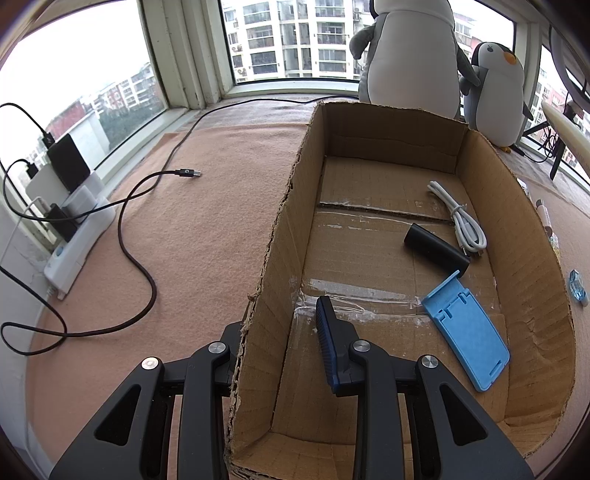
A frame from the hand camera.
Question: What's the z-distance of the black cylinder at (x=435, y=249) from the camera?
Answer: That's 5.2 inches.

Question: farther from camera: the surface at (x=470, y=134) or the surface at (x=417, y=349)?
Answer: The surface at (x=470, y=134) is farther.

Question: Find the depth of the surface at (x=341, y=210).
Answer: 6.9 inches, roughly.

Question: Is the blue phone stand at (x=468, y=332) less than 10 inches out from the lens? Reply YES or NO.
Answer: YES

